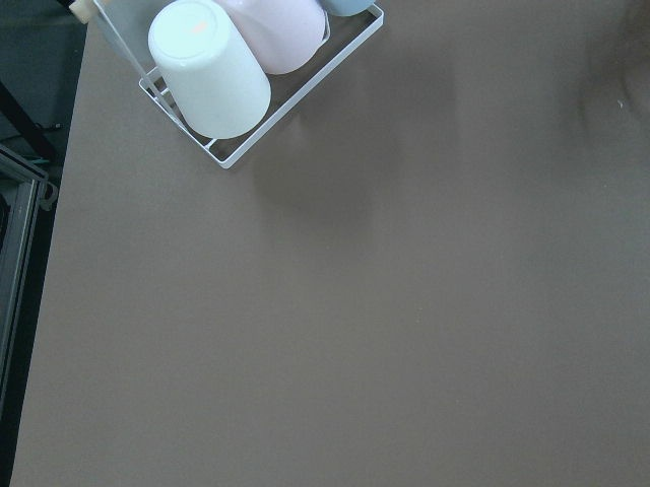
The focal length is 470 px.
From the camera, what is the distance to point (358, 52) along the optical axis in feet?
1.61

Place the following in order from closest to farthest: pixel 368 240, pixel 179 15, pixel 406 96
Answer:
pixel 179 15 < pixel 368 240 < pixel 406 96

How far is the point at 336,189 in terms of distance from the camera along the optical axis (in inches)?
17.91

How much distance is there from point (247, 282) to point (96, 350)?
0.15 meters

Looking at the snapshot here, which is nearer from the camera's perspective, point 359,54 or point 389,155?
point 389,155

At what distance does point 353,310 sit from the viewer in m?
0.42

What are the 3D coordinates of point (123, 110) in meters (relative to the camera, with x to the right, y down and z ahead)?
(-0.211, -0.143, 0.494)

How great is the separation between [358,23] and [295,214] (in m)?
0.22

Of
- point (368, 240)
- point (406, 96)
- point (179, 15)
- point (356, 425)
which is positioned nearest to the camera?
point (179, 15)

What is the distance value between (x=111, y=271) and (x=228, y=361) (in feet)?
0.47

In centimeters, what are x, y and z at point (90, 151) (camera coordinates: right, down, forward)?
(-24.1, -9.7, 48.4)

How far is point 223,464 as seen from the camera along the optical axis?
0.40m

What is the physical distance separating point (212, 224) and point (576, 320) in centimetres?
33.9

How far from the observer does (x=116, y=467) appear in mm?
405

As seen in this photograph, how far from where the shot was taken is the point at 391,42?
491 mm

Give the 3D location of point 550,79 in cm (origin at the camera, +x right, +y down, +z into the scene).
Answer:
(22.3, -16.5, 46.6)

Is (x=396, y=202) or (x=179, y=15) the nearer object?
(x=179, y=15)

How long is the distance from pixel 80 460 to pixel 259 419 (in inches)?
6.28

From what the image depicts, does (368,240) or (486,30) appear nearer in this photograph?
(368,240)

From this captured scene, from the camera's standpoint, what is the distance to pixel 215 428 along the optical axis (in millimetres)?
408

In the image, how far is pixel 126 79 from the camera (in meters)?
0.50

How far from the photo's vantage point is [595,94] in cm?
45.8

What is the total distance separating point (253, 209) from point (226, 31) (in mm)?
178
